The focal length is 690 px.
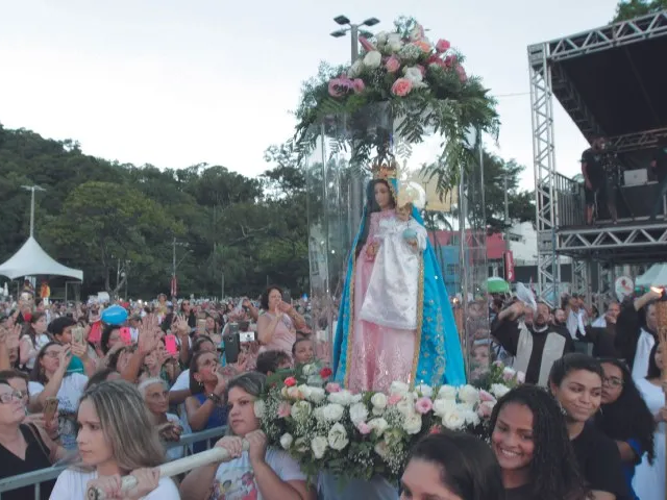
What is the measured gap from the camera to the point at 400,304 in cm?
429

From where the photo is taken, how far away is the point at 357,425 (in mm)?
3472

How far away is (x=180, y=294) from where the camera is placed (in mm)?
52480

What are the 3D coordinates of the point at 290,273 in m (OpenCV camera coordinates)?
(-2.83, 1.53, 44.80)

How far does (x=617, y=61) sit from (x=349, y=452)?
12987 mm

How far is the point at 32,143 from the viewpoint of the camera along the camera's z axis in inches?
2402

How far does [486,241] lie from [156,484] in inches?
131

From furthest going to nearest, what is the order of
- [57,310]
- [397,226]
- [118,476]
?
[57,310], [397,226], [118,476]

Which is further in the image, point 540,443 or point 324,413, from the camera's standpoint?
point 324,413

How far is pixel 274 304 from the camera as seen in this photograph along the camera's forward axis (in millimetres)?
7006

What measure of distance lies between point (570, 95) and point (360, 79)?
11.9 m

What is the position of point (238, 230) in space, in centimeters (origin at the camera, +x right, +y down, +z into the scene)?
(-762, -154, 5460)

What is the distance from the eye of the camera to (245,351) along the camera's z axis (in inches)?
275

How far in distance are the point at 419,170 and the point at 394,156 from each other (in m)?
0.19

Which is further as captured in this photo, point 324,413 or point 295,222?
point 295,222

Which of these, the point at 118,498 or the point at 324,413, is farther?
the point at 324,413

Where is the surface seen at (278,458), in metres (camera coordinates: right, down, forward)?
(-0.29, 1.10, 3.61)

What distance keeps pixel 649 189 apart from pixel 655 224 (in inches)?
124

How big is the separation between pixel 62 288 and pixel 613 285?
147 ft

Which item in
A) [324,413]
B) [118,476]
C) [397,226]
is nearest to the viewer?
[118,476]

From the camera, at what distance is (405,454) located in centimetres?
342

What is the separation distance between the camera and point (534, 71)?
1357 cm

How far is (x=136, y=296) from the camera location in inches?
2025
